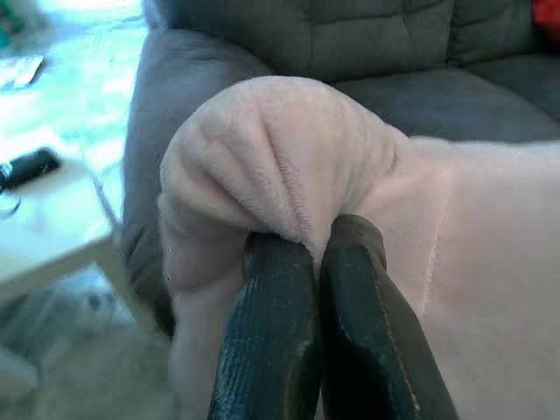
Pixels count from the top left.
- Does the camera see the point at (396, 164) from a shorter distance than the point at (304, 65)? Yes or no?
- yes
- Does the camera see the point at (398, 17) from a shorter distance than the point at (538, 300)? Yes or no?
- no
- Does the camera see the point at (32, 238) from a shorter distance than the point at (448, 224)? Yes or no?
- no
- How far away from the viewer does the point at (546, 63) sit?
- about 0.838m
